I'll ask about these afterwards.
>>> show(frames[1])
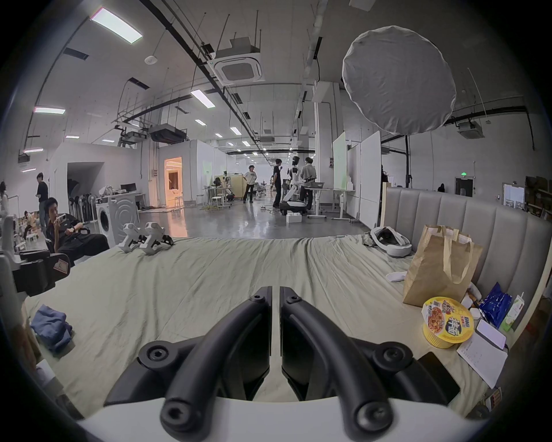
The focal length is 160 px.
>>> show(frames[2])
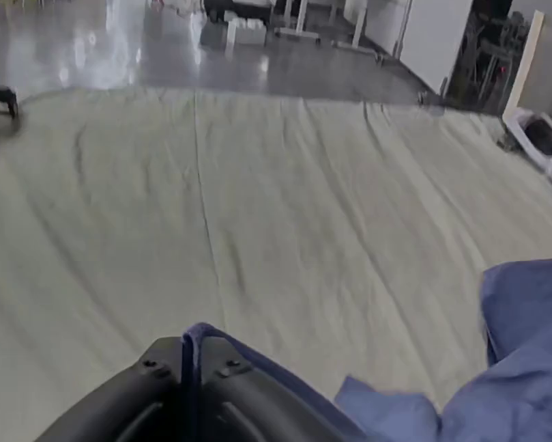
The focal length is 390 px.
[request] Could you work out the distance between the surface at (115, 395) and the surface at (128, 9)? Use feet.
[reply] 15.8 feet.
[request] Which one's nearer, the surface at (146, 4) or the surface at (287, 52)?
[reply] The surface at (287, 52).
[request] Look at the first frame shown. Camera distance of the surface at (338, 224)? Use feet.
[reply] 11.3 feet.
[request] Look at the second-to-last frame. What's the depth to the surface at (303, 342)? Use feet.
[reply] 0.2 feet.
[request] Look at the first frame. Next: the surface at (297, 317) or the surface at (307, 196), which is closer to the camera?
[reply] The surface at (297, 317).
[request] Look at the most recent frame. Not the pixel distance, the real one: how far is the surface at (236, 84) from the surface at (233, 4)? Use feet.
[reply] 5.4 feet.
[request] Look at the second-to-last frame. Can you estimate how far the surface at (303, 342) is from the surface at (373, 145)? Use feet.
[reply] 10.6 feet.
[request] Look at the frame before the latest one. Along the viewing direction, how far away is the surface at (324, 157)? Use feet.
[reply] 18.2 feet.
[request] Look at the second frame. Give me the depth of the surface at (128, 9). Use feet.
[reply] 12.6 feet.
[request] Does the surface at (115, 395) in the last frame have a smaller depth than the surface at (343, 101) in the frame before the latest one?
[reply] Yes.
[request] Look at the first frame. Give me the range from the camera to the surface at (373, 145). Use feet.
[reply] 7.9 feet.
